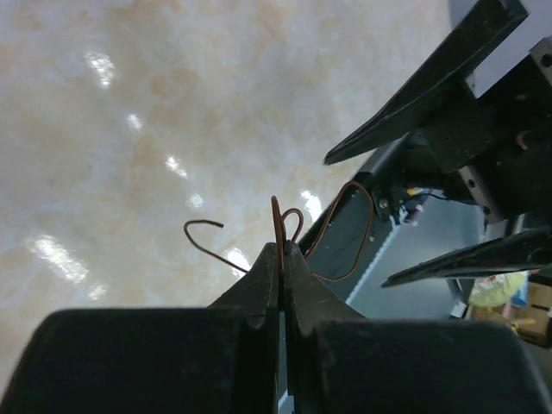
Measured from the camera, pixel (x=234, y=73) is 28.3 cm away.
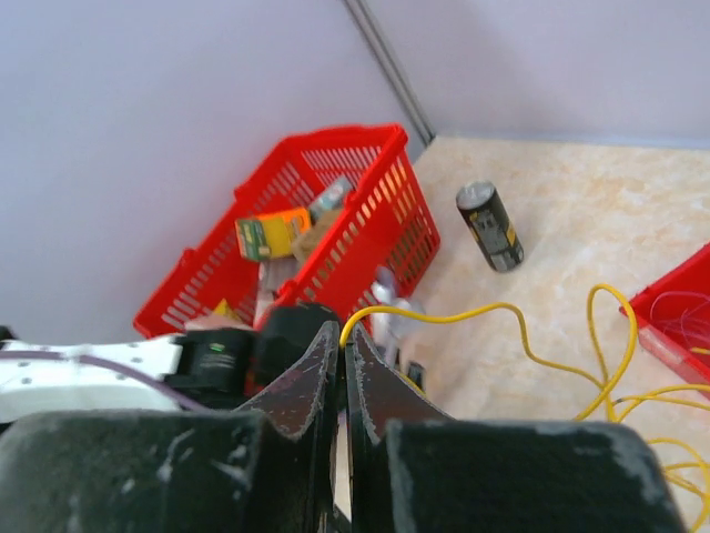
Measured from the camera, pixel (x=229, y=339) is 41.2 cm away.
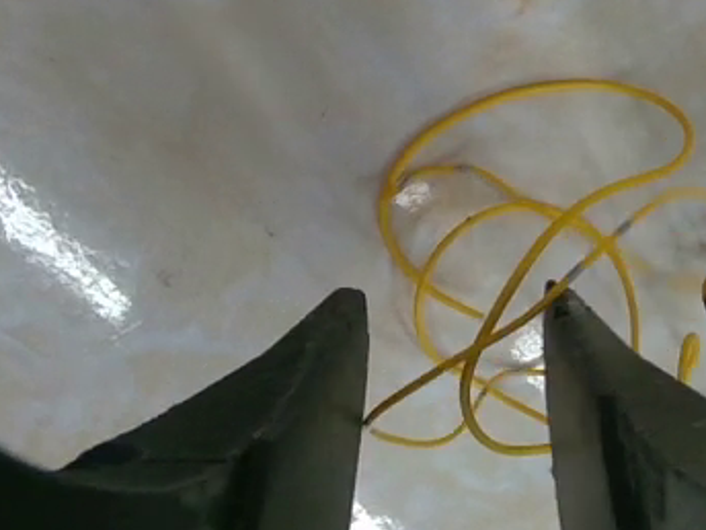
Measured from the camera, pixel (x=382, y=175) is 17.1 cm away.
